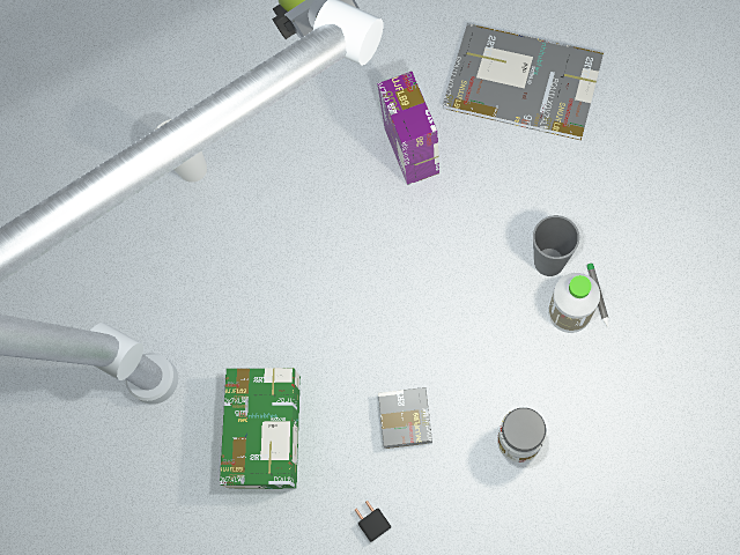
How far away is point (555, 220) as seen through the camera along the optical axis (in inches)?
55.46

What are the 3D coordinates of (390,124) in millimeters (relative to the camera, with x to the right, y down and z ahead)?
(31, -233, 1473)

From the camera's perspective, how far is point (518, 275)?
4.905 ft

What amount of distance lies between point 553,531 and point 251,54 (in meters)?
0.92

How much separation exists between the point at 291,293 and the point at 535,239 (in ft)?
1.27

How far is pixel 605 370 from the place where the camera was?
1438 mm

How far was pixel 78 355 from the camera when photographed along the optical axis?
1.18 meters

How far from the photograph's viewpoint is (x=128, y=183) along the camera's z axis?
965 mm

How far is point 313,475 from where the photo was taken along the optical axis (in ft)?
4.69

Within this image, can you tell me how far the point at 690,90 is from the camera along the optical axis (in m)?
1.56

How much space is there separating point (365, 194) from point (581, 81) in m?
0.40

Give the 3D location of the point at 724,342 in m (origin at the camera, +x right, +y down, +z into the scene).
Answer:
(0.530, 0.098, 1.435)

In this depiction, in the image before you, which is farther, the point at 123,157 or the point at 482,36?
the point at 482,36

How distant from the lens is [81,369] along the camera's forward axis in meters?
1.51

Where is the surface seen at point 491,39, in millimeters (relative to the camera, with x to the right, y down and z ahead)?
(203, -396, 1610)

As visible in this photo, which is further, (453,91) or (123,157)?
(453,91)

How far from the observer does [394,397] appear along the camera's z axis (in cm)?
142.8

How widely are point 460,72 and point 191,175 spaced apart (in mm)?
471

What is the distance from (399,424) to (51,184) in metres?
0.71

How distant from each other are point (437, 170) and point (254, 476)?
0.55 meters
